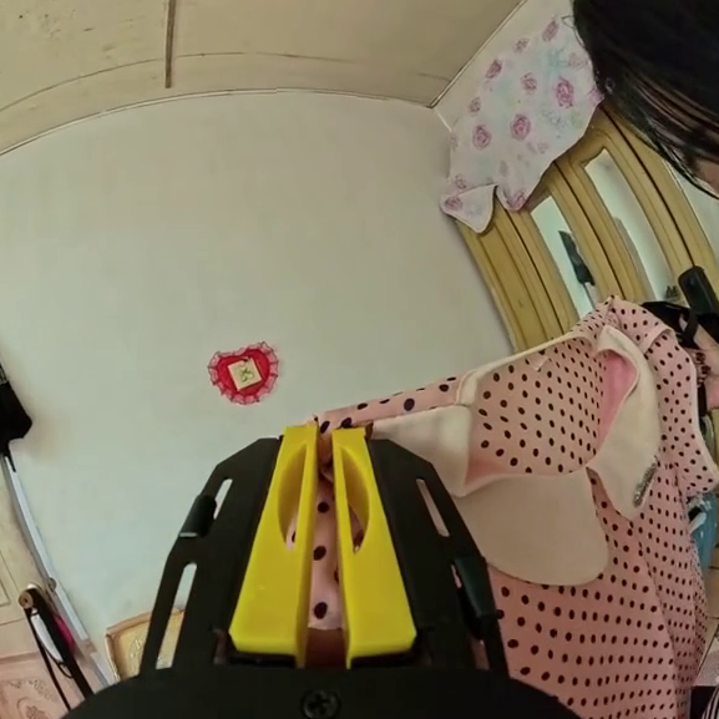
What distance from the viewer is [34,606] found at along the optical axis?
831mm

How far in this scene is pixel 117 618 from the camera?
1023mm

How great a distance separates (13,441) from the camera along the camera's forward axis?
104.4 cm

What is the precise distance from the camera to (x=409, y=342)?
184.6cm

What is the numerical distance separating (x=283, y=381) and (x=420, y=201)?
4.499ft

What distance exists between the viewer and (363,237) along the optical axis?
1.889m

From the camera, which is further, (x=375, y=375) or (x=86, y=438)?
(x=375, y=375)

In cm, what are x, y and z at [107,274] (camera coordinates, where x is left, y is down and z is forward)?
(113.4, -45.3, 136.8)

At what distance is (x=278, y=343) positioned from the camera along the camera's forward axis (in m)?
1.592

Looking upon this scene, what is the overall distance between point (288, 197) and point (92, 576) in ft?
6.831

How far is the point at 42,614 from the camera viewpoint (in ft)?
2.749

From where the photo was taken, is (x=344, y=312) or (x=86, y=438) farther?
(x=344, y=312)

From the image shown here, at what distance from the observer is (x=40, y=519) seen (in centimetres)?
101.4

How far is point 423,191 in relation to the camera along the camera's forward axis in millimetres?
2078

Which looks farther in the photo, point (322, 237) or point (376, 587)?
point (322, 237)

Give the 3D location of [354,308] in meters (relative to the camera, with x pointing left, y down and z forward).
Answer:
(0.022, -0.257, 1.772)

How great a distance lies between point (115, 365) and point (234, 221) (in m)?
0.896

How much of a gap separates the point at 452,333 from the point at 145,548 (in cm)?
189.6

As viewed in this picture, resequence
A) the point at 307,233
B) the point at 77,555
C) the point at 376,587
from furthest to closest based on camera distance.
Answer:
the point at 307,233 → the point at 77,555 → the point at 376,587

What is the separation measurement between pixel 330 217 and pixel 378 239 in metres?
0.280

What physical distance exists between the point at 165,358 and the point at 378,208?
138.4cm

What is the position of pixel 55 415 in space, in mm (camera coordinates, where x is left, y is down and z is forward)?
(1315, 171, 1154)

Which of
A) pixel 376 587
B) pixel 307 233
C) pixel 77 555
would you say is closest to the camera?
pixel 376 587
